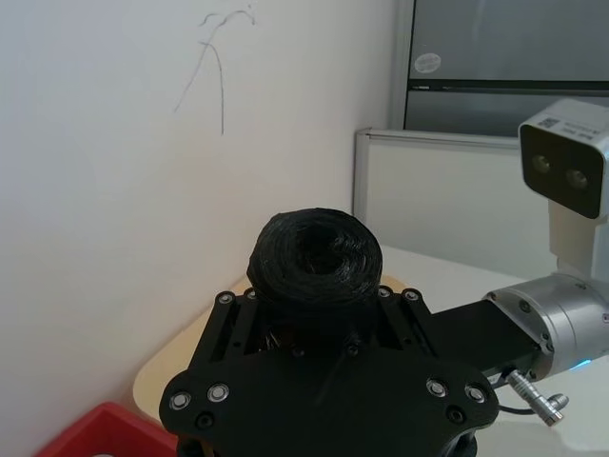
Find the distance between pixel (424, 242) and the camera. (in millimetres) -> 881 mm
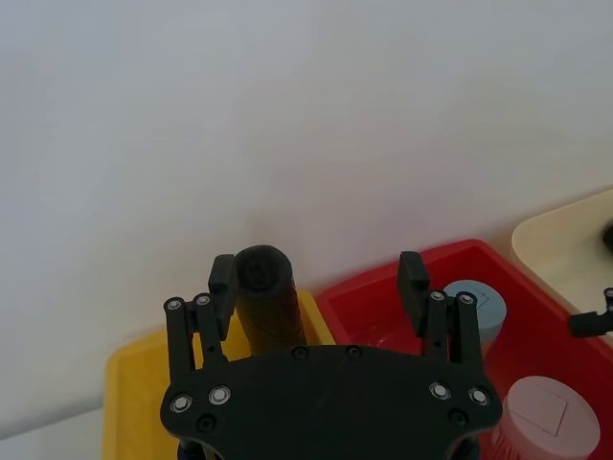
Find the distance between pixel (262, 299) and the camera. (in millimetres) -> 227 mm
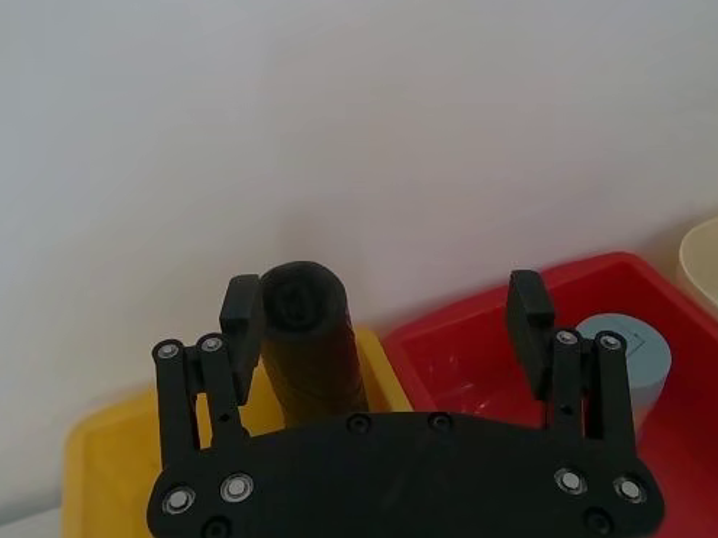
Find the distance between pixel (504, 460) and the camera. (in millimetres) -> 119 mm
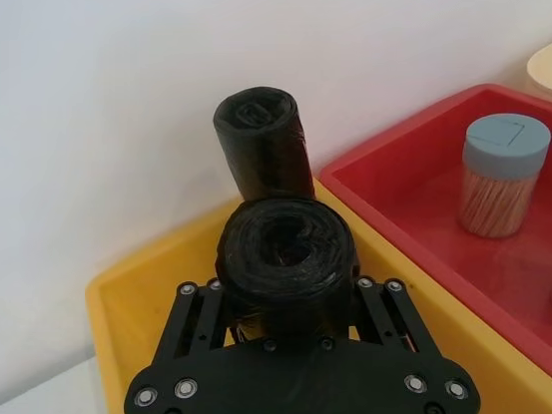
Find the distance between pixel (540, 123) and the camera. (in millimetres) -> 265 mm
